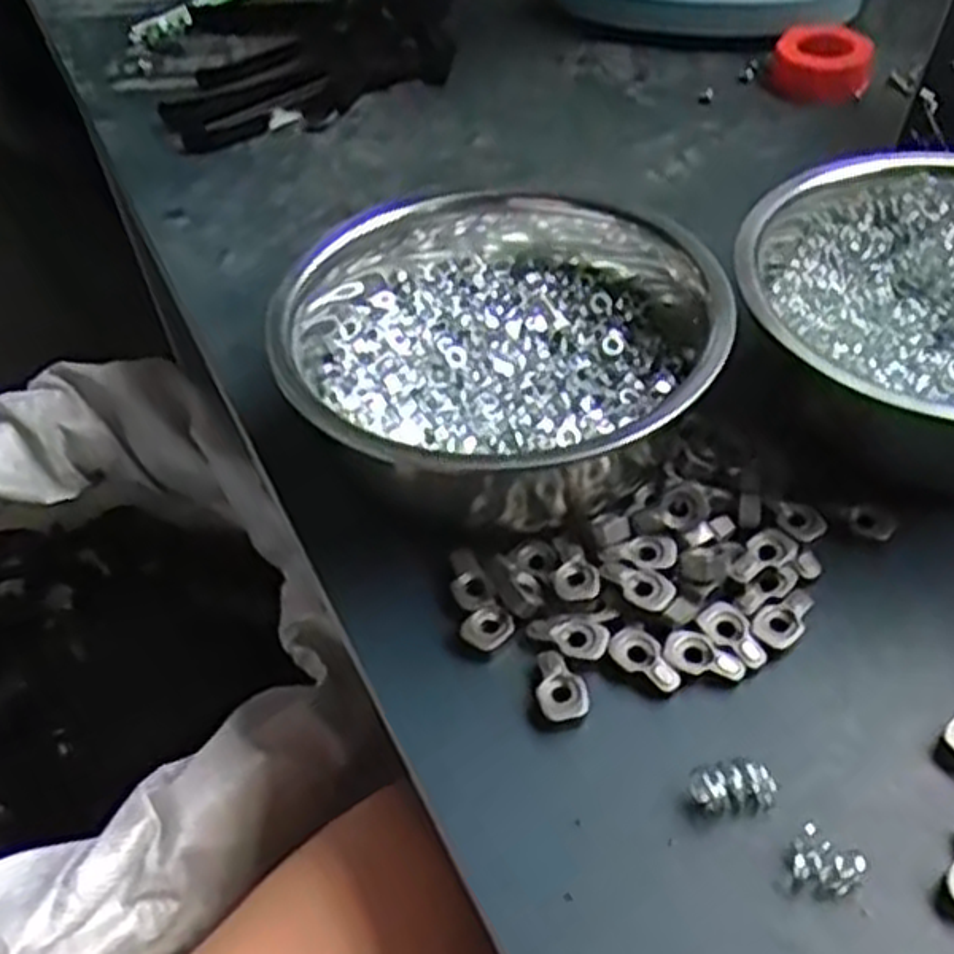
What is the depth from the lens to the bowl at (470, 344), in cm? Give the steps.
Edges: (264, 332), (736, 332)
Actual size across the view ~ 19.5 cm
Size in the image = 736 - 264 = 472 px
Focal length ~ 1070 px
Depth = focal length * actual size / size in the image = 1070 * 19.5 / 472 = 44.2 cm
